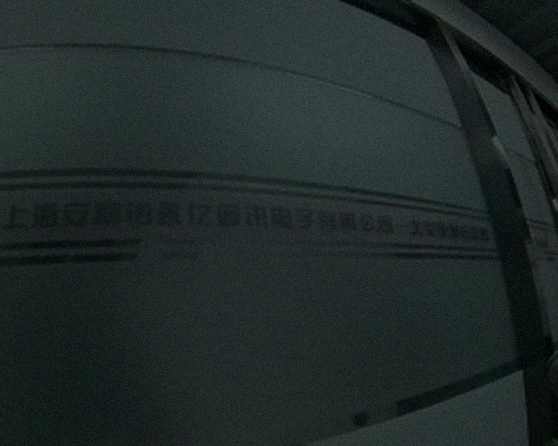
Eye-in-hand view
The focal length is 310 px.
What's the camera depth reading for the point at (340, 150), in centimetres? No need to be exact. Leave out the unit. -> 95
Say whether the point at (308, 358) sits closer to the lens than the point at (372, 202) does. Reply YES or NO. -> YES
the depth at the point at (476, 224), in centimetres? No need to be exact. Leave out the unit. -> 110
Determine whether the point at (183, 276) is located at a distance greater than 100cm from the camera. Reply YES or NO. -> NO
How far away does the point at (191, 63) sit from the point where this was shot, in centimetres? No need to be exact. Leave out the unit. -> 87
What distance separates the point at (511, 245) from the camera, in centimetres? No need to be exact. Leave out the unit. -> 109
